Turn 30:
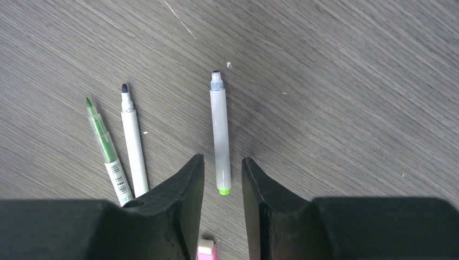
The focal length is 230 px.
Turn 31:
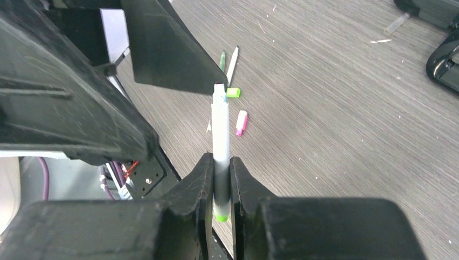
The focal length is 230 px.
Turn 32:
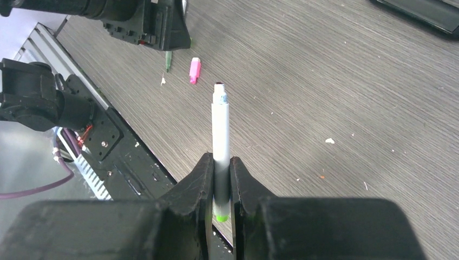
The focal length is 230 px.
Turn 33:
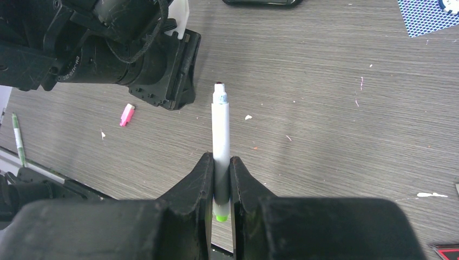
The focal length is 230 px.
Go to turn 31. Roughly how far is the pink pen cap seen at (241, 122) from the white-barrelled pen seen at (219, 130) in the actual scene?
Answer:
About 10.4in
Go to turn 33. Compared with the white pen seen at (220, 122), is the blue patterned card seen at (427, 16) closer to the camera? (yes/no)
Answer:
No
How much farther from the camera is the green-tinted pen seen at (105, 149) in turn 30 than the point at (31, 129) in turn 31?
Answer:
2.3in
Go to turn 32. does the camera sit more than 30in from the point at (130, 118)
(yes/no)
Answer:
No
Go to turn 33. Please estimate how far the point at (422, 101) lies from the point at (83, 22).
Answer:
About 13.7in
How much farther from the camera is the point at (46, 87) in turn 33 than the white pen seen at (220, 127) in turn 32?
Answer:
2.8in
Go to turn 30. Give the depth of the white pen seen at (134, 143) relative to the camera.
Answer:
About 6.2in
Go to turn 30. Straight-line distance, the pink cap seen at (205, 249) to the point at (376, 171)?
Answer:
About 5.3in
